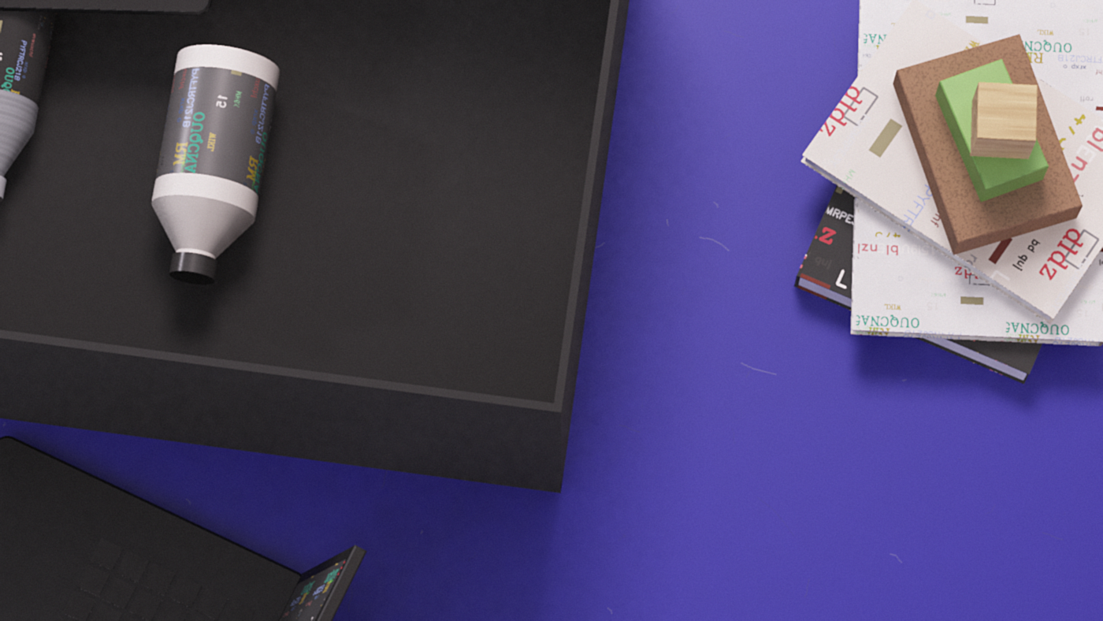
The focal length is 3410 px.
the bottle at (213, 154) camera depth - 222 centimetres
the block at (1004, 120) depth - 214 centimetres
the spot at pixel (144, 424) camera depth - 220 centimetres
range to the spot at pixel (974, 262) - 221 centimetres
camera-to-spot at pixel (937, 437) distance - 224 centimetres
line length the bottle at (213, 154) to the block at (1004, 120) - 51 centimetres
